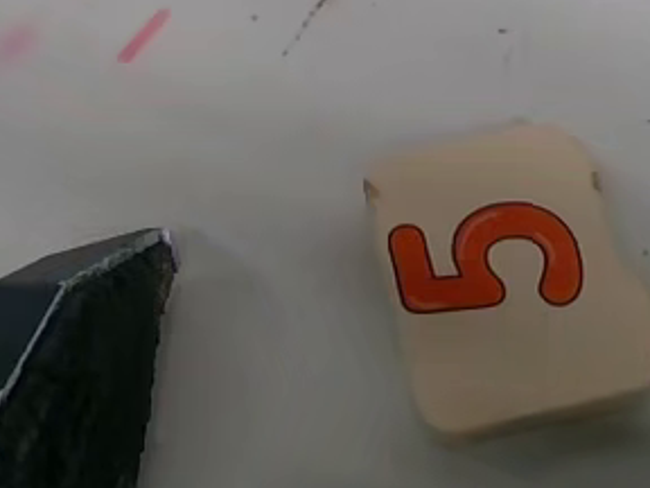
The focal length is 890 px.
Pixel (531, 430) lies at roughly 8.9 cm from the camera.
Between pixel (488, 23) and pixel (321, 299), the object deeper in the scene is pixel (488, 23).
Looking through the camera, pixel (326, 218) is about 10.5 cm away.
